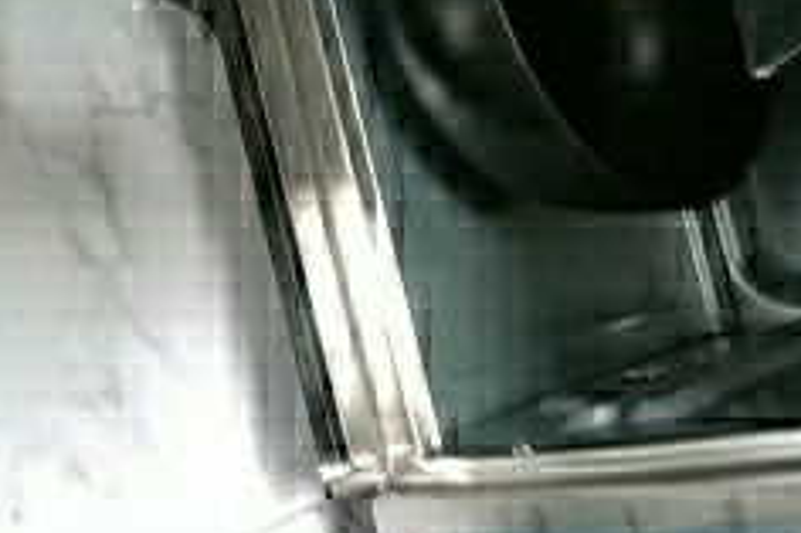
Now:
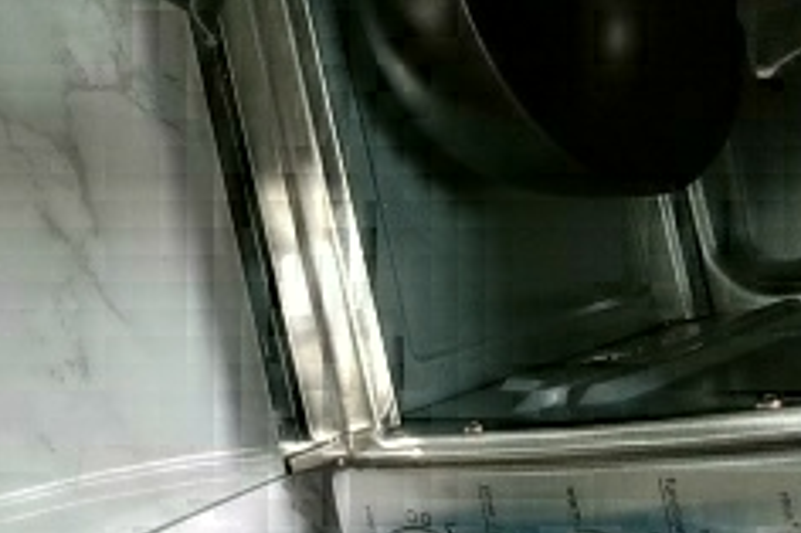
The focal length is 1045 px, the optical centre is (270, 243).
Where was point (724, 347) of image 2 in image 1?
[767, 362]
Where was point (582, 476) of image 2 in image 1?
[640, 497]
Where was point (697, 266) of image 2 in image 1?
[722, 277]
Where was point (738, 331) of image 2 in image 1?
[773, 345]
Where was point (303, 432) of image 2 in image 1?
[343, 457]
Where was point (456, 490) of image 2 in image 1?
[507, 514]
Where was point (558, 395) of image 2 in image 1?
[606, 413]
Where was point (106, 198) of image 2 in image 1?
[134, 225]
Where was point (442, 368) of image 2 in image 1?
[477, 388]
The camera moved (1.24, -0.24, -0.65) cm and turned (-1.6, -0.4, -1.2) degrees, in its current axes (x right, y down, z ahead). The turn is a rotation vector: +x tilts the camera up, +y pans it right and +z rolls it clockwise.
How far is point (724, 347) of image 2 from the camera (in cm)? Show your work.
In image 1: (767, 362)
Lens distortion: small
Without the rotation = (767, 362) rotated by (1.6, 0.4, 1.2) degrees = (772, 343)
Parallax in x = 772 - 724 = 48 px
Pixels from centre = 772 - 270 = 502 px
Depth = (focal length · move right - pixels from centre · move ahead) / parallax = (1045 · 1.24 - 502 · (-0.65)) / 48 = (1295.8 - (-326.3)) / 48 = 1622.1 / 48 = 33.8 cm
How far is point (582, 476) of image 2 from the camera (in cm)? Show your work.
In image 1: (640, 497)
Lens distortion: small
Without the rotation = (640, 497) rotated by (1.6, 0.4, 1.2) degrees = (641, 475)
Parallax in x = 641 - 582 = 59 px
Pixels from centre = 641 - 270 = 371 px
Depth = (focal length · move right - pixels from centre · move ahead) / parallax = (1045 · 1.24 - 371 · (-0.65)) / 59 = (1295.8 - (-241.15)) / 59 = 1536.95 / 59 = 26.1 cm
